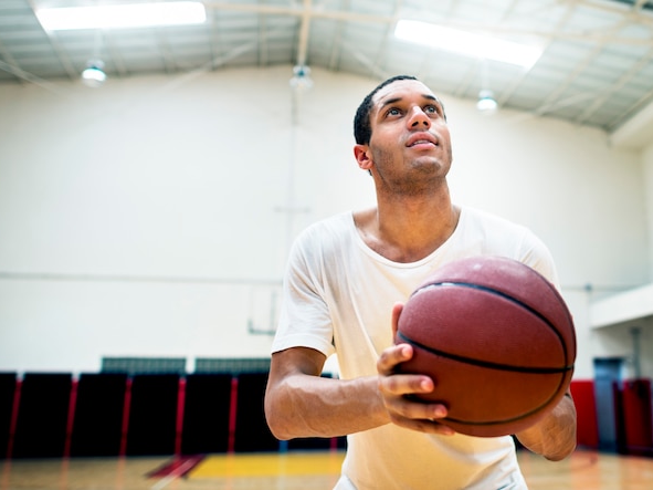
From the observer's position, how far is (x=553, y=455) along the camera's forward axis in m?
1.49

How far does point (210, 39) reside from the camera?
10.9 metres

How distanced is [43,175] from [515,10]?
364 inches

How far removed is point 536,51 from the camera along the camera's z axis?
10075 mm

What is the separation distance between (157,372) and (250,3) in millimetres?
7001

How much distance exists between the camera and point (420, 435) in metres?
1.61

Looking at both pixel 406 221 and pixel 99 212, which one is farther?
pixel 99 212

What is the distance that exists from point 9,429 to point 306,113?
26.3 ft

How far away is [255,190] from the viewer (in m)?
11.4

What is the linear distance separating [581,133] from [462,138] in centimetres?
296

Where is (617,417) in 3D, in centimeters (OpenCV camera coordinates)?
(604, 358, 1135)

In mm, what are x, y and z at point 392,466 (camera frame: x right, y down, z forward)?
(198, 659, 1637)

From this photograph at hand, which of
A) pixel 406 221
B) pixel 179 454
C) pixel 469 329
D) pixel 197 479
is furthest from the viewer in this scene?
pixel 179 454

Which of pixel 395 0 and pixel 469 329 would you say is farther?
pixel 395 0

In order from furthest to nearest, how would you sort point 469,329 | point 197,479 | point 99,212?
point 99,212
point 197,479
point 469,329

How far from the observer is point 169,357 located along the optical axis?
1042cm

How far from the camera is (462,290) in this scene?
1135 millimetres

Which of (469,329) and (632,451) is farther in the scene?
(632,451)

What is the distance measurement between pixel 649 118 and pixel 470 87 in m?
3.66

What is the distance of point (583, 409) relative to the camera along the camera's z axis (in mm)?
11174

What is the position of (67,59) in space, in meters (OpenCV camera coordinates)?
(-5.01, -3.60, 10.73)

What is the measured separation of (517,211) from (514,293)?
11.4 meters

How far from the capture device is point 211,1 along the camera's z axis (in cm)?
939
